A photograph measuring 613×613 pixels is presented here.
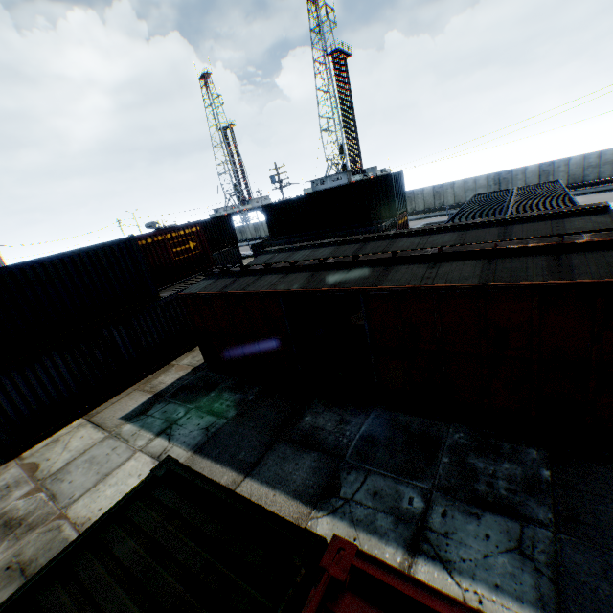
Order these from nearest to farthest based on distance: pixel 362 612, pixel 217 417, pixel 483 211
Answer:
pixel 362 612 → pixel 217 417 → pixel 483 211

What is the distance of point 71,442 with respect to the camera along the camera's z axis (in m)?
10.5

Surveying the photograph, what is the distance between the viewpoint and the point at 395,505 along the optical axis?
5945mm

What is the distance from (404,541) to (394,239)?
8912 mm

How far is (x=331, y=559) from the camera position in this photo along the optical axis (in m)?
2.60

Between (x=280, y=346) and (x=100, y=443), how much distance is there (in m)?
6.68

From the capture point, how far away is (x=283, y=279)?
9688 millimetres

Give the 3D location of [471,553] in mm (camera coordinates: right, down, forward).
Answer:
(2666, 3979, 4945)

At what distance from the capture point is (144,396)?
12305 mm

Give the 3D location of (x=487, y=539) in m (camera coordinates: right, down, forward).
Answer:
(2.99, 3.86, 5.07)

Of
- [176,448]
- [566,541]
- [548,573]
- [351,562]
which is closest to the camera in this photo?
[351,562]

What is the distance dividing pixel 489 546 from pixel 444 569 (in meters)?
0.85

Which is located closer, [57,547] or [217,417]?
[57,547]

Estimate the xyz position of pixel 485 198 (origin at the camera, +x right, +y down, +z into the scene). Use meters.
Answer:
(12.39, -7.48, 21.27)

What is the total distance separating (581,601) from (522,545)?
2.66 ft

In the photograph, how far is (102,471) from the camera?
873cm

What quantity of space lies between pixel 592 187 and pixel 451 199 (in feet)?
44.1

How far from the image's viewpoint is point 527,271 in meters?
5.90

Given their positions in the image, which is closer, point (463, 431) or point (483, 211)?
point (463, 431)

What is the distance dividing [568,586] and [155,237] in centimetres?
1889

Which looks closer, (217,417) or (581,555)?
(581,555)

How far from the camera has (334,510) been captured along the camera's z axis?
6.13 meters

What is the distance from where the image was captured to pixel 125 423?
1074 centimetres
